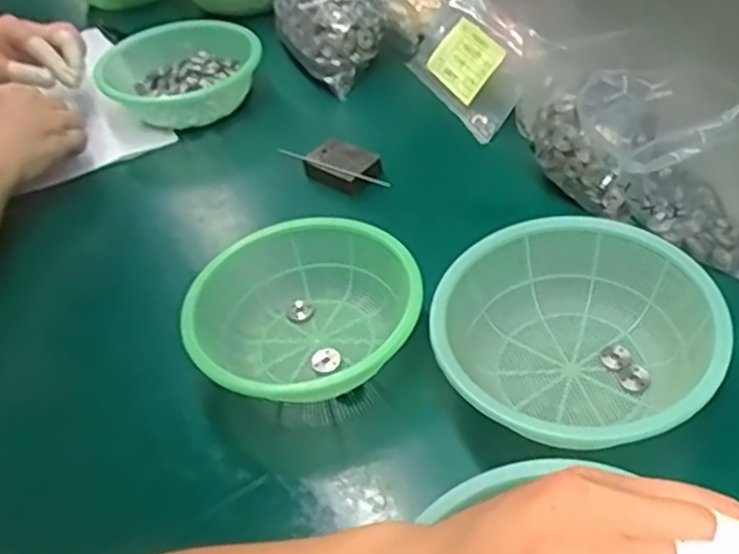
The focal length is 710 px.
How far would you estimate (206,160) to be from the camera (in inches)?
30.80

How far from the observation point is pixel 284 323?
1.872ft

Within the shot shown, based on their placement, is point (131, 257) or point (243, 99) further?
point (243, 99)

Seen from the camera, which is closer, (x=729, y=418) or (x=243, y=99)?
(x=729, y=418)

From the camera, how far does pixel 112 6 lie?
1.024 meters

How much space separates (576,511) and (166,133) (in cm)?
68.6

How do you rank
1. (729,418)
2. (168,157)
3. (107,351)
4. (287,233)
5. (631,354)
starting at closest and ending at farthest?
(729,418)
(631,354)
(287,233)
(107,351)
(168,157)

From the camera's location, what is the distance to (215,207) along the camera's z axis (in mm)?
711

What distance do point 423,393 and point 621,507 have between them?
1.094ft

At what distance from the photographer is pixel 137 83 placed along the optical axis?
839mm

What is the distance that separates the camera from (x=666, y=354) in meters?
0.481

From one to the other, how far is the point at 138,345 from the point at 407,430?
0.266m

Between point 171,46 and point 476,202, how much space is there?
0.379 m

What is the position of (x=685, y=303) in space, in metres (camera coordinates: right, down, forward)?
(0.219, 0.018, 0.472)

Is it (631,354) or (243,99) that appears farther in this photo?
(243,99)

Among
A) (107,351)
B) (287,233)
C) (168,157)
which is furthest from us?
(168,157)

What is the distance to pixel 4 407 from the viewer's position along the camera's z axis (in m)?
0.646

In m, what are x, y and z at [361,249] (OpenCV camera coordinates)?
(-0.005, -0.021, 0.584)

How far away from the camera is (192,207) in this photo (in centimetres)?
70.7

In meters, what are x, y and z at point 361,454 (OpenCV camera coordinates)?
(-0.005, 0.137, 0.547)

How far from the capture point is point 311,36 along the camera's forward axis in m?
0.818

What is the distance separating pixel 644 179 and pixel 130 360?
1.562ft

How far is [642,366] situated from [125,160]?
0.538m
